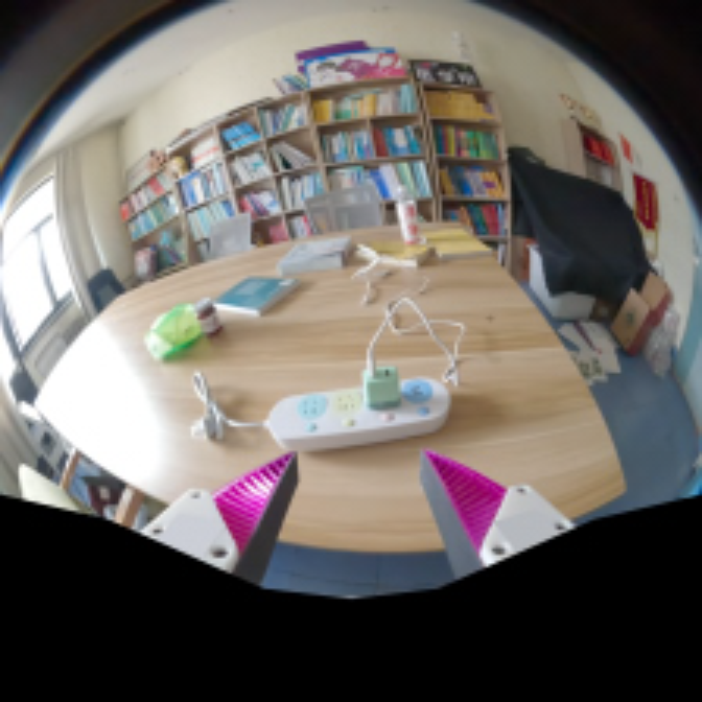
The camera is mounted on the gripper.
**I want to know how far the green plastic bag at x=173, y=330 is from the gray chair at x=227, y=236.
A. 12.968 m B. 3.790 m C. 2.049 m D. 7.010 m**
C

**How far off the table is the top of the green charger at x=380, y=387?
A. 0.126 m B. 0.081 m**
B

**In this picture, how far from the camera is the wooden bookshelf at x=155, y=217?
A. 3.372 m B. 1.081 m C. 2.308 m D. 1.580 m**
C

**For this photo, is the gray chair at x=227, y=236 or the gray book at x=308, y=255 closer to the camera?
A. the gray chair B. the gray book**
B

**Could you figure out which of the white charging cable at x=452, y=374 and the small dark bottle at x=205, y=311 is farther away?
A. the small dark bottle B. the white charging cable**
A

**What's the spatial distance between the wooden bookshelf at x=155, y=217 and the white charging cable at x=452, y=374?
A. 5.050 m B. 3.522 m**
B

